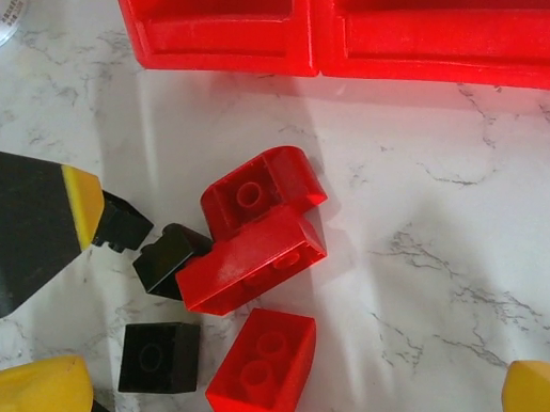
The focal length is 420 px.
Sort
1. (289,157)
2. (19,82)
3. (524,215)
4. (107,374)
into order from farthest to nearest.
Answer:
1. (19,82)
2. (107,374)
3. (289,157)
4. (524,215)

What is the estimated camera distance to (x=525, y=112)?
0.611 ft

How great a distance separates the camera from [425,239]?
18.6 cm

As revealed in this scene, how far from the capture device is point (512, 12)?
0.16m

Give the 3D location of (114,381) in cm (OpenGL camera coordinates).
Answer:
(-8.7, -9.6, -22.9)

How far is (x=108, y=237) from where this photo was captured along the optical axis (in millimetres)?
234

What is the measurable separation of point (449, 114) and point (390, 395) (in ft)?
0.43

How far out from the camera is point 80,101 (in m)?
0.32

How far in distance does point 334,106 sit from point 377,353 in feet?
0.42

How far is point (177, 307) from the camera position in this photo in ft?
0.75

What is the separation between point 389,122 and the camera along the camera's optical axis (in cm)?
21.3

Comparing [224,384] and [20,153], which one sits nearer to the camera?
[224,384]

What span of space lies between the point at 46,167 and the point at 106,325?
0.12 metres

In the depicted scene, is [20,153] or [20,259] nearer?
[20,259]

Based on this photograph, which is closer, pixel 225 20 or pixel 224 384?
pixel 224 384

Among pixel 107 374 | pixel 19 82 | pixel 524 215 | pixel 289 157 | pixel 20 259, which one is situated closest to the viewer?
pixel 20 259

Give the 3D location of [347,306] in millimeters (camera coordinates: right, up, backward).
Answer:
(34, -47, -191)

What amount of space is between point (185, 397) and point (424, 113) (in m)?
0.18

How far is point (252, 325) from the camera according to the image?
7.61 inches

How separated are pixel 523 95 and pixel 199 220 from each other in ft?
0.58

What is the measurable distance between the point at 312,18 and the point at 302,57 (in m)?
0.02

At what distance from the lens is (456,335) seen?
0.553 feet

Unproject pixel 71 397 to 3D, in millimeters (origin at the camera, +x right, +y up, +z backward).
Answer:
(-42, -40, -88)
